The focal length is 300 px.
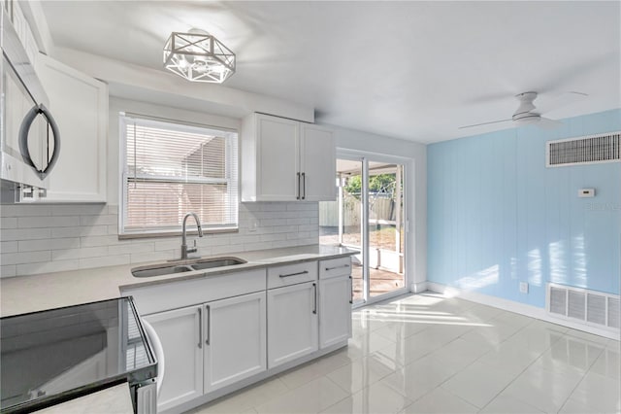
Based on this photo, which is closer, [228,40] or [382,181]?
[228,40]

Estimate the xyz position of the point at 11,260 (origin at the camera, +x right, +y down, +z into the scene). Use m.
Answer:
(-1.89, 0.34, 1.88)

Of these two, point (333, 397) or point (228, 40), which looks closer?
point (228, 40)

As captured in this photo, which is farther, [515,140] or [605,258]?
[515,140]

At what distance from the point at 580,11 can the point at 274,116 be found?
217 centimetres

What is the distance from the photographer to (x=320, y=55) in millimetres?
2027

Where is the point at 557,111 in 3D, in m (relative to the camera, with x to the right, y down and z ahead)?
(2.61, -1.01, 3.16)

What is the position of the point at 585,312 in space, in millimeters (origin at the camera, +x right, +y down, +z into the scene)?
(2982, 1141, 3240)

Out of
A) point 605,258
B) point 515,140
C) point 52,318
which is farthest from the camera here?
point 515,140

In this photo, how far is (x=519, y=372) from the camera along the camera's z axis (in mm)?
2488

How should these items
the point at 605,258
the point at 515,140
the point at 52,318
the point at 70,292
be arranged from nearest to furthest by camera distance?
the point at 52,318, the point at 70,292, the point at 605,258, the point at 515,140

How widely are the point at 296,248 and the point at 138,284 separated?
1657mm

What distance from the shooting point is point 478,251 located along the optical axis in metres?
4.18

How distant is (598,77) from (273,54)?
2.51m

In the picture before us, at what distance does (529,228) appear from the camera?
12.1ft

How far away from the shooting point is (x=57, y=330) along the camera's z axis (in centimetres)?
111

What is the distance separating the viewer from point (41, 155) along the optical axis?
121 cm

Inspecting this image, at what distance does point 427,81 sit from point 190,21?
1.79 metres

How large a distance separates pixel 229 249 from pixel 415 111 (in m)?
2.39

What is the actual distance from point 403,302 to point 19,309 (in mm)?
4010

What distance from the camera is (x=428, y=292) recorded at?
4.71 m

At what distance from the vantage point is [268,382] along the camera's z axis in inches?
93.0

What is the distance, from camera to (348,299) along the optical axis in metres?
2.88
